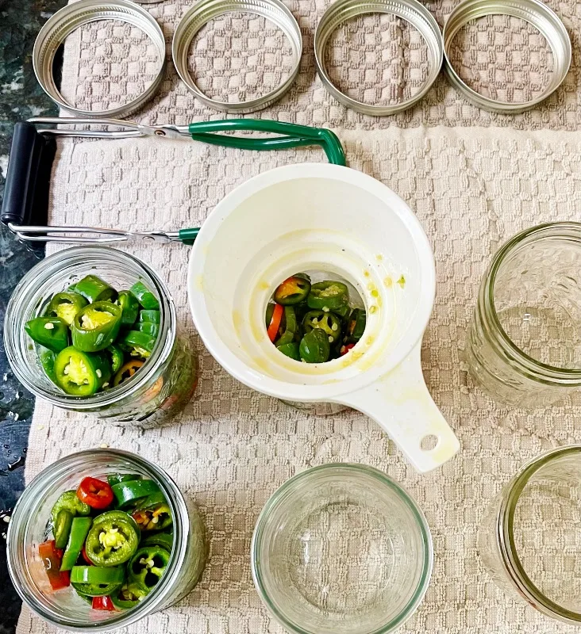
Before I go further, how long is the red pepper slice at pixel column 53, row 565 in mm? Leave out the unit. 25
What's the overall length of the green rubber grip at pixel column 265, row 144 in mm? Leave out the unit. 91
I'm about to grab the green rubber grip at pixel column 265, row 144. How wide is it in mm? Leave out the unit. 17
